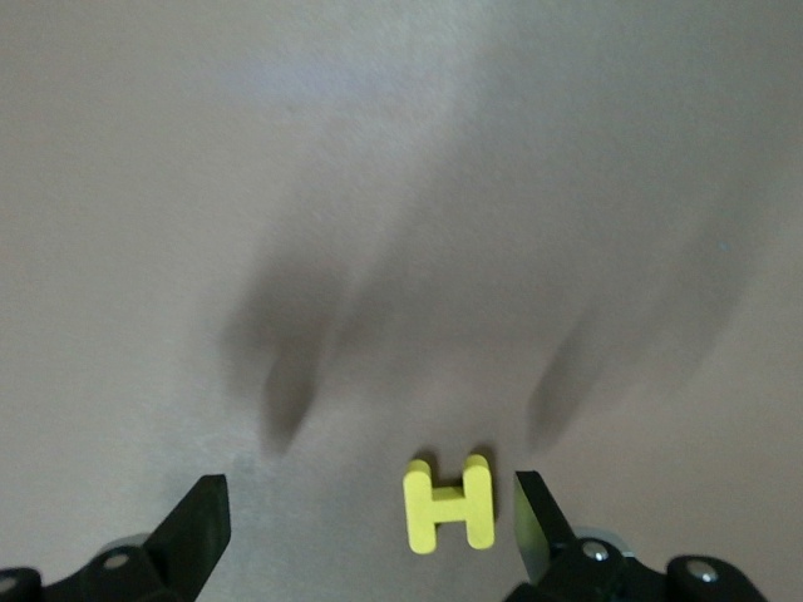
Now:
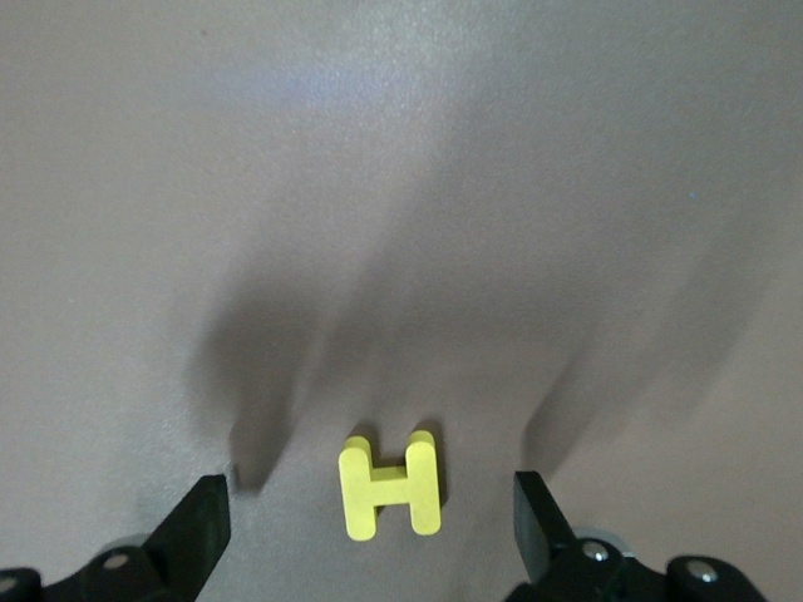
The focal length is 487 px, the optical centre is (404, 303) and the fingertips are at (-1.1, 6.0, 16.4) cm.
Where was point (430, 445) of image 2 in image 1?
[486, 469]
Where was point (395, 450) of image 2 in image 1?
[452, 472]
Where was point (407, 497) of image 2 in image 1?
[463, 515]
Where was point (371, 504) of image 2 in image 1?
[431, 521]
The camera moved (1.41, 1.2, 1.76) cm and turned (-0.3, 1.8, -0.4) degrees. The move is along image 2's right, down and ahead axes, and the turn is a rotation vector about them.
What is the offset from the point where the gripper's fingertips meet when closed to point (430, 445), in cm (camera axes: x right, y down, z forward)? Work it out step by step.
Same point in image 1: (486, 469)
Lens distortion: small
Corrected for the turn = (486, 469) rotated by (0.3, -1.8, 0.4) degrees = (469, 466)
Parallax in x = 469 - 430 = 39 px
Pixels from centre = 469 - 404 = 65 px
Depth = (focal length * move right - pixels from centre * move ahead) / parallax = (487 * 1.41 - 65 * 1.76) / 39 = (686.67 - 114.4) / 39 = 572.27 / 39 = 14.7 cm
Right of the camera = (x - centre x) * depth / focal length = (430 - 404) * 14.7 / 487 = 0.8 cm
Down from the camera = (y - centre y) * depth / focal length = (445 - 303) * 14.7 / 487 = 4.3 cm
Offset = (right, down, depth) - fingertips = (0.8, 4.3, 14.7) - (-1.1, 6.0, 16.4) = (1.9, -1.7, -1.7) cm
Between the fingers? no
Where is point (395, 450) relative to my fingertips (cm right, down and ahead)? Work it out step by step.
Same point in image 1: (452, 472)
Lens distortion: small
Corrected for the turn = (452, 472) rotated by (0.3, -1.8, 0.4) degrees = (435, 469)
Parallax in x = 435 - 395 = 40 px
Pixels from centre = 435 - 404 = 31 px
Depth = (focal length * move right - pixels from centre * move ahead) / parallax = (487 * 1.41 - 31 * 1.76) / 40 = (686.67 - 54.56) / 40 = 632.11 / 40 = 15.8 cm
Right of the camera = (x - centre x) * depth / focal length = (395 - 404) * 15.8 / 487 = -0.3 cm
Down from the camera = (y - centre y) * depth / focal length = (450 - 303) * 15.8 / 487 = 4.8 cm
Offset = (right, down, depth) - fingertips = (-0.3, 4.8, 15.8) - (-1.1, 6.0, 16.4) = (0.8, -1.2, -0.6) cm
Between the fingers? maybe
